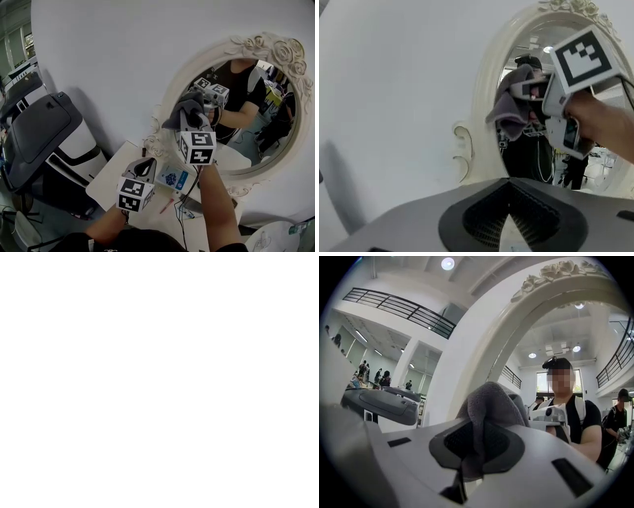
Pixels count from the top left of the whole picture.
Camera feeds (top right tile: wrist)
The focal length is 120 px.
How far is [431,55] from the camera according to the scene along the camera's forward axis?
26.8 cm

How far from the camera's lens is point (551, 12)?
0.205 m

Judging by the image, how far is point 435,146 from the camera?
266 millimetres

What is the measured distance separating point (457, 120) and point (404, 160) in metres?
0.169

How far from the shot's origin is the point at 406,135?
0.281 m

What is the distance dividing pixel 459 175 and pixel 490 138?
107 mm

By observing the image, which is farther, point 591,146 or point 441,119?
point 441,119

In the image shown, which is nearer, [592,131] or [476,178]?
[592,131]

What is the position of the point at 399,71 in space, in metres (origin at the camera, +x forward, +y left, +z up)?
(0.288, 0.204, 0.134)

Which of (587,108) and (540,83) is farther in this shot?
(540,83)

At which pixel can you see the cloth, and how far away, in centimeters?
[510, 108], 21.4 centimeters

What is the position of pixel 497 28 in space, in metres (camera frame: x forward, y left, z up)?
(0.233, -0.036, 0.228)

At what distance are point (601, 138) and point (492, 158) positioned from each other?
0.196 metres

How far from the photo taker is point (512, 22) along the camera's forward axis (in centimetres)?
22.3

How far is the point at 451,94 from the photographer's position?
255mm

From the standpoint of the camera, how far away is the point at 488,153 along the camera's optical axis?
0.789 feet

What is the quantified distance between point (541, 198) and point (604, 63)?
13.3 cm

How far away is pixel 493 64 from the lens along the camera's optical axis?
23.3 cm
